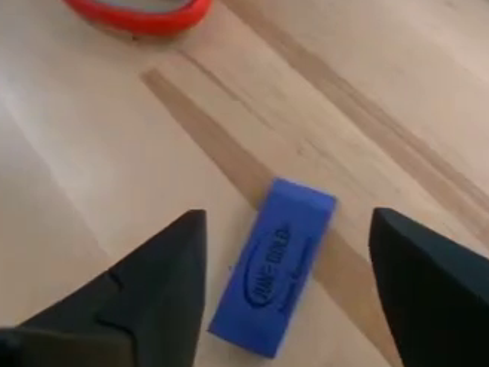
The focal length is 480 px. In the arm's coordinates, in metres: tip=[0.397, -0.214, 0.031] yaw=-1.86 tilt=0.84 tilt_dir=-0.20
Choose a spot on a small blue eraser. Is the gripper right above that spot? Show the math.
Small blue eraser: at (275, 268)
Going straight down, the gripper lands at: (297, 262)
Error right in the image ≈ -0.007 m
Error up in the image ≈ -0.001 m
Image right, in the arm's axes = (cos(yaw), sin(yaw)) = (cos(-1.86), sin(-1.86)) = (-0.285, -0.958)
Image up, in the arm's axes = (-sin(yaw), cos(yaw)) = (0.958, -0.285)
Move = error right × image right + error up × image up = -0.007 × (-0.285, -0.958) + (-0.001) × (0.958, -0.285) = (0.001, 0.007) m
Goal = tip + move = (0.397, -0.214) + (0.001, 0.007) = (0.398, -0.207) m
Length of the move = √(0.001² + 0.007²) = 0.007 m
Lined up (within 0.02 m)? 0.007 < 0.02, so yes
